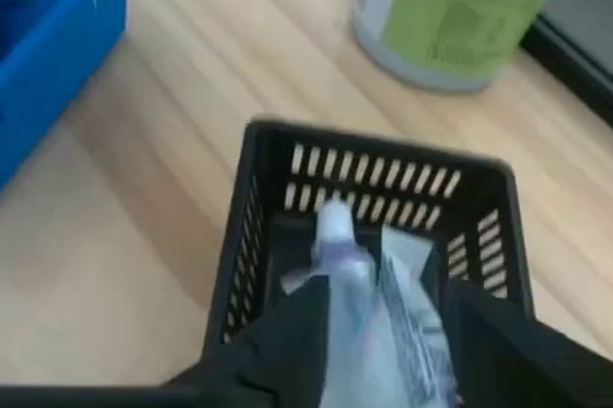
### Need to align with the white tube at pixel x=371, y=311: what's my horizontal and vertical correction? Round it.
Left by 0 cm / down by 5 cm

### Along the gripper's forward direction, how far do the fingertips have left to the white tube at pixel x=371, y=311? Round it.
7 cm

